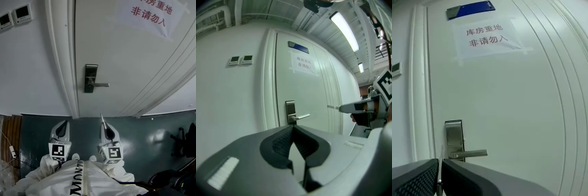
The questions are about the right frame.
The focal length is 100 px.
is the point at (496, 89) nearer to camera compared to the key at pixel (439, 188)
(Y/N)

N.

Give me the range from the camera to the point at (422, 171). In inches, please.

2.2 inches, roughly.

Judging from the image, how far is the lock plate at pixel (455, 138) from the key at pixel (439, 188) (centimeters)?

They're about 30.0 centimeters apart.

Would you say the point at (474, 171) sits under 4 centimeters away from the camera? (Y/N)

N.

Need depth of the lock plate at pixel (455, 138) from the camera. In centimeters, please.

Close to 35.7 centimeters.

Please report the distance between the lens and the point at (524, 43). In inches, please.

Close to 19.2 inches.

